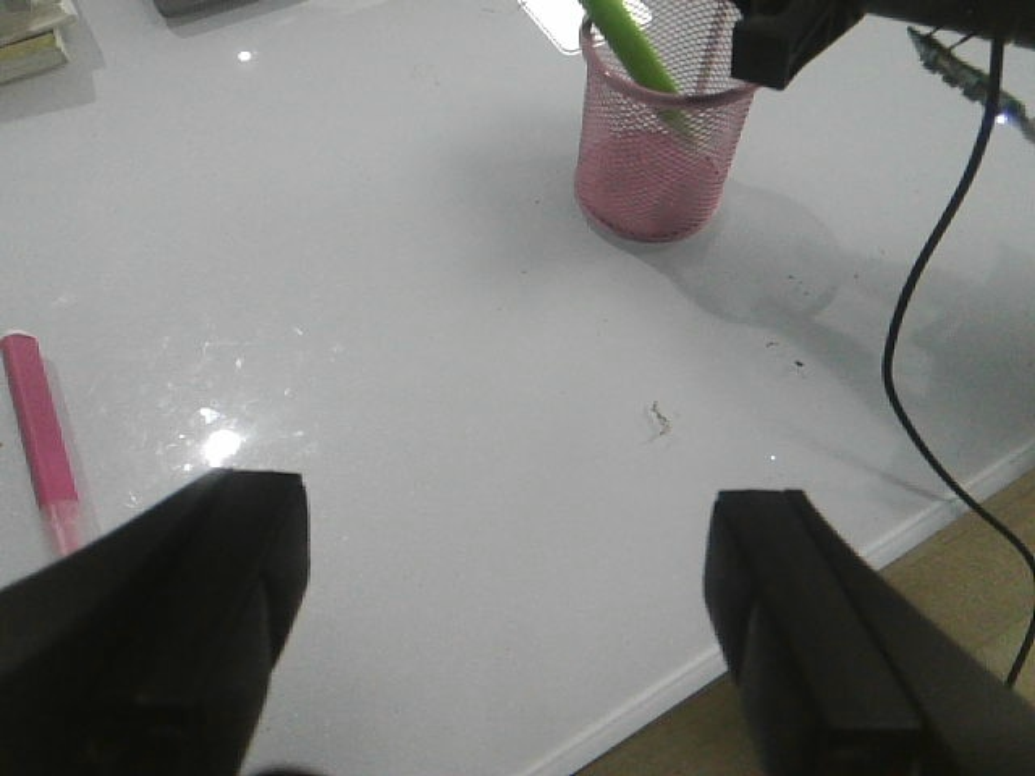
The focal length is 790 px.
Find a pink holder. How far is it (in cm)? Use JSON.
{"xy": [655, 149], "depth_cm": 36.6}
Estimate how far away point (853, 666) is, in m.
0.076
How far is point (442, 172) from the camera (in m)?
0.449
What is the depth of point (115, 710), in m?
0.070
